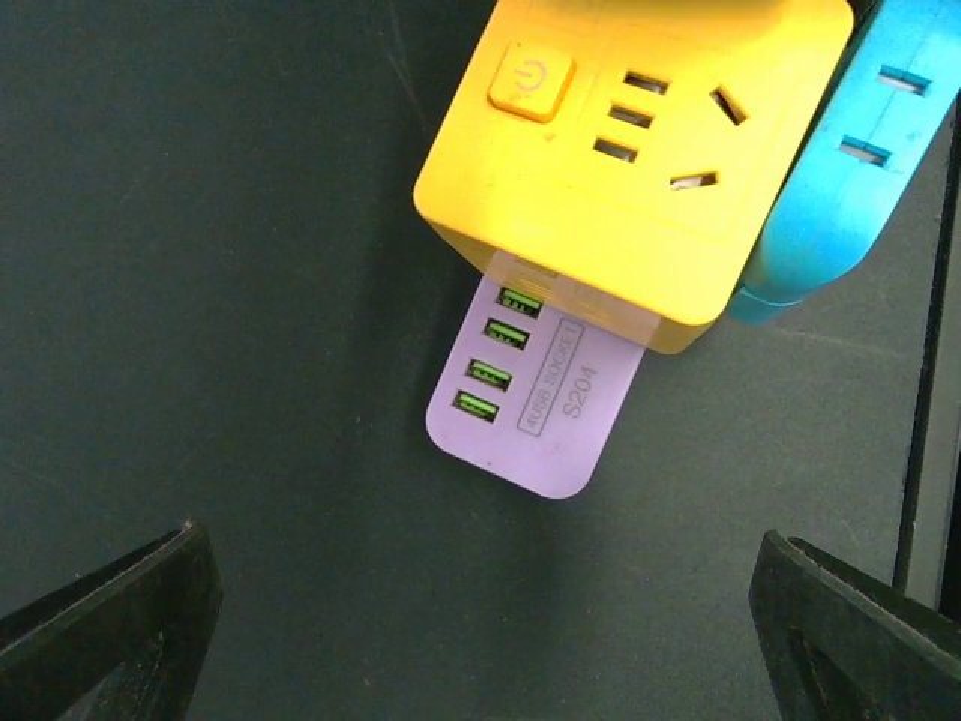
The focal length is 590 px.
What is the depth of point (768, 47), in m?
0.096
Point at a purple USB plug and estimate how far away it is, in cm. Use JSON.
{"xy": [541, 391], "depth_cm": 16.0}
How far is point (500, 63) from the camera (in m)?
0.104
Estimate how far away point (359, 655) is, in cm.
19.7
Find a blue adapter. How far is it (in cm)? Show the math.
Pixel: (849, 167)
Opposite edges: (807, 140), (906, 187)
Span in the image = √((906 − 807)² + (187 − 140)²) = 110 px
Physical span ≈ 1.7 cm
Depth = focal length × physical span / span in the image = 590 × 1.7 / 110 = 9.1 cm
